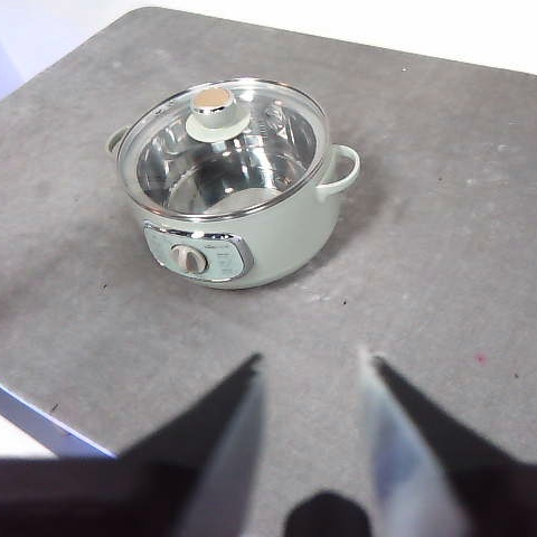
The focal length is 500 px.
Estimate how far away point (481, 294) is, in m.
0.563
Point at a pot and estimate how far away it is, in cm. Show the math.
Pixel: (279, 239)
Endpoints: (205, 84), (285, 277)
Apparent size = √((285 - 205)² + (277 - 84)²) = 209 px
Actual size ≈ 21.9 cm
Depth = focal length × actual size / apparent size = 500 × 21.9 / 209 = 52.4 cm
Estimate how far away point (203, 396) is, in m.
0.519
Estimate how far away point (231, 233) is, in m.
0.501
